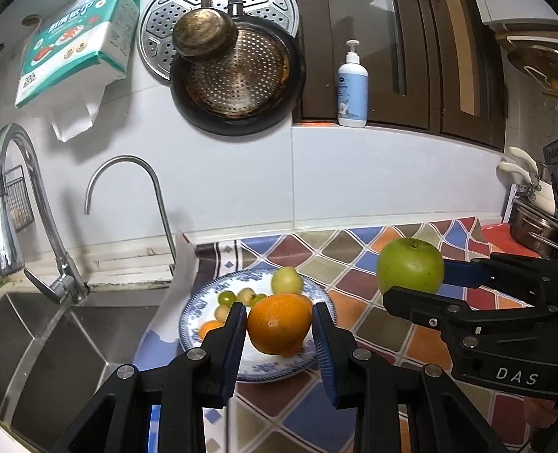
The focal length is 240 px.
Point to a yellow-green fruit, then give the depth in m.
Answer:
(287, 280), 0.341 m

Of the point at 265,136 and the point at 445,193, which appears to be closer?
the point at 265,136

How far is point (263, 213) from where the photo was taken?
1.549ft

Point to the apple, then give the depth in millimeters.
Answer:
(410,265), 132 millimeters

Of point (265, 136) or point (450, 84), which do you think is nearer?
point (265, 136)

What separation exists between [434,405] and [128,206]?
529mm

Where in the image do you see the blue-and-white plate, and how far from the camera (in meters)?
(190, 310), 0.325 meters

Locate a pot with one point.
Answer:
(536, 228)

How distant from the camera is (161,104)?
1.175ft

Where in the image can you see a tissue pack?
[77, 39]

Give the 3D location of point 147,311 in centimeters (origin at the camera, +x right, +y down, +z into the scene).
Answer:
(-23.6, 14.7, 36.4)

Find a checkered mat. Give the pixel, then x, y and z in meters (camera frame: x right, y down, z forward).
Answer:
[360, 318], at (0.117, 0.130, 0.314)

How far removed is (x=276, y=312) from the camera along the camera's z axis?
0.11 metres

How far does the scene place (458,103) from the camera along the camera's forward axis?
0.47m

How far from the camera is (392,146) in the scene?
443 millimetres

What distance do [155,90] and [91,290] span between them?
433 millimetres

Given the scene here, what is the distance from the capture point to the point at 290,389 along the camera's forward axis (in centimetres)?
21.9

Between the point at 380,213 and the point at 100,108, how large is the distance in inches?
24.69

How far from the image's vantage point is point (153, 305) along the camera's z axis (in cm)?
37.8

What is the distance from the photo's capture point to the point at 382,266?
14.5 centimetres

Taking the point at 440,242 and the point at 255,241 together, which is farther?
the point at 440,242

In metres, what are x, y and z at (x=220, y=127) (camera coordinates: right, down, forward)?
(-0.098, -0.168, 0.376)

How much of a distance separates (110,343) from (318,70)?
2.114 feet
